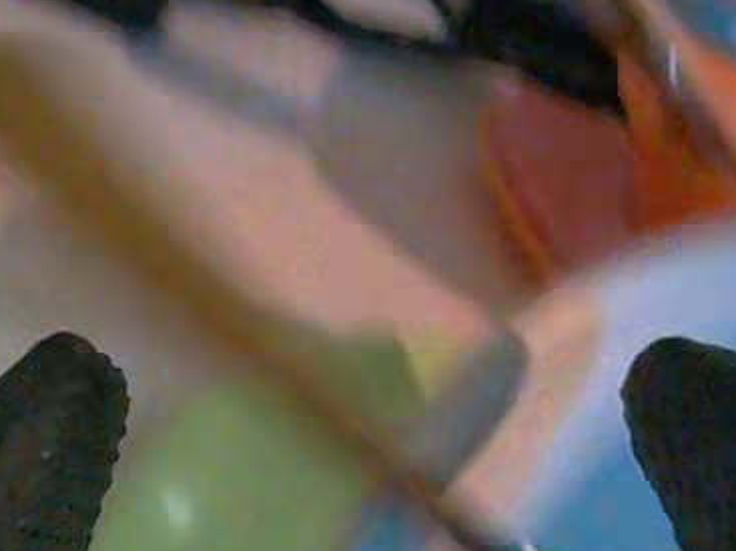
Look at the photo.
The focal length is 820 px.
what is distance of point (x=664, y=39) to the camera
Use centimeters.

19.1

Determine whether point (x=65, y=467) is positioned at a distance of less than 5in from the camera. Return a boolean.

true

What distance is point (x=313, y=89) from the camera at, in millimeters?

294

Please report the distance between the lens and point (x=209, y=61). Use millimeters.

275

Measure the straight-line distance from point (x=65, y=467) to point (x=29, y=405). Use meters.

0.008

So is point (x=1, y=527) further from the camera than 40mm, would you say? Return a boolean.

true

